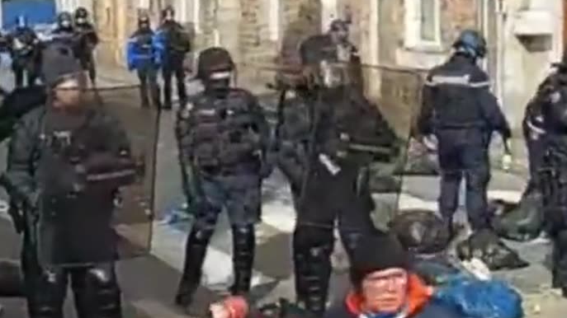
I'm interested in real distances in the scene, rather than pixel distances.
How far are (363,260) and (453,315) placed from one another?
1.06ft

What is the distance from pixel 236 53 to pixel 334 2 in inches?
204

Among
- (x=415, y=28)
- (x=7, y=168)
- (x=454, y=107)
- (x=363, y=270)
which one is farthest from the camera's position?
(x=415, y=28)

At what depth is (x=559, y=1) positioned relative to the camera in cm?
1916

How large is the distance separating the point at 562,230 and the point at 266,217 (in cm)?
406

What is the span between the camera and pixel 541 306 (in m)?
9.90

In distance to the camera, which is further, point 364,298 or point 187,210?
point 187,210

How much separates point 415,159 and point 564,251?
444 cm

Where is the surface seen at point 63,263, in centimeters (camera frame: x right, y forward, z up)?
(-113, 822, -54)

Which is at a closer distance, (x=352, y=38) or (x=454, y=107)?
(x=454, y=107)

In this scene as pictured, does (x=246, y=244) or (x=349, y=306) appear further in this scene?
(x=246, y=244)

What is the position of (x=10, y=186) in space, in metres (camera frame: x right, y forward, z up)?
(-1.50, 8.81, -0.15)

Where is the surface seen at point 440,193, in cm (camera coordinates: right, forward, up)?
(121, 1236, -27)

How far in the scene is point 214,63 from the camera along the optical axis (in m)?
9.25

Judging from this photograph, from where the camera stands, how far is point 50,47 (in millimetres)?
11592

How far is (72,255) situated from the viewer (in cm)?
818

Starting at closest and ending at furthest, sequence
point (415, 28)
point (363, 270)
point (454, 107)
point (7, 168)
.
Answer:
point (363, 270) < point (7, 168) < point (454, 107) < point (415, 28)

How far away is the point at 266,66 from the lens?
28.7 m

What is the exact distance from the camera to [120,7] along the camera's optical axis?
39.8 m

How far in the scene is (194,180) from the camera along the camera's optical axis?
9591mm

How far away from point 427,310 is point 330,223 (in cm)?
472

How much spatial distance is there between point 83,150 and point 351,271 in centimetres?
353

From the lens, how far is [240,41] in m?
30.2
